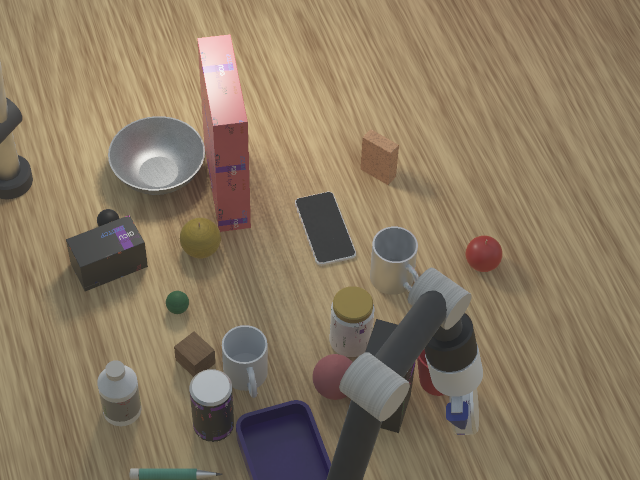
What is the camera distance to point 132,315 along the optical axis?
8.027 feet

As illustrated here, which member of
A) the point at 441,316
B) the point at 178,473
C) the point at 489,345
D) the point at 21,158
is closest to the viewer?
the point at 441,316

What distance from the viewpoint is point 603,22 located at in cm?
288.6

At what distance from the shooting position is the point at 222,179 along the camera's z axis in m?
2.438

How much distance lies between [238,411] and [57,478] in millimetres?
305

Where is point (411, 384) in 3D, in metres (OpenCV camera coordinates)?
(0.147, 0.232, 2.321)

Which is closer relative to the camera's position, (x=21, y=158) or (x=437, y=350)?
(x=437, y=350)

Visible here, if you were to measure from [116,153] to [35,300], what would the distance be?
1.051 feet

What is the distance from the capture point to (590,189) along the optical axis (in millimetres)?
2631

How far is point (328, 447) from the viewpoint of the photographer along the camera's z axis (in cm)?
230.5

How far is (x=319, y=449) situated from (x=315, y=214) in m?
0.476

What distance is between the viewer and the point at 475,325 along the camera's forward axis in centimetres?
245.0

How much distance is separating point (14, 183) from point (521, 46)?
3.342 feet

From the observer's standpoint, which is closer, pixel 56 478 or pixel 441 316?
pixel 441 316

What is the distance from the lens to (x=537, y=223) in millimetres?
2582

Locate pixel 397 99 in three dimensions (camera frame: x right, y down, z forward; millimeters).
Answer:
(148, -268, 2752)

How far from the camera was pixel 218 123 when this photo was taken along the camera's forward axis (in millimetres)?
2329

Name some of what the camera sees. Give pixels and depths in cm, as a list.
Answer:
- marker (169, 474): 225.3 cm
- bottle (119, 394): 224.8 cm
